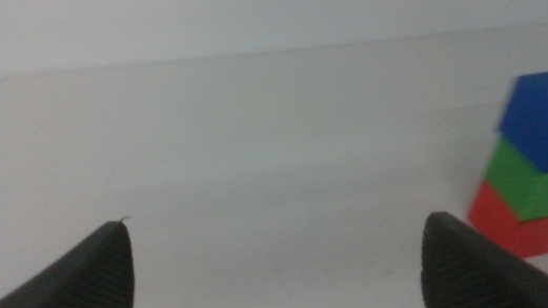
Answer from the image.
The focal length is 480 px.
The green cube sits 30.4 centimetres from the gripper's fingertips.
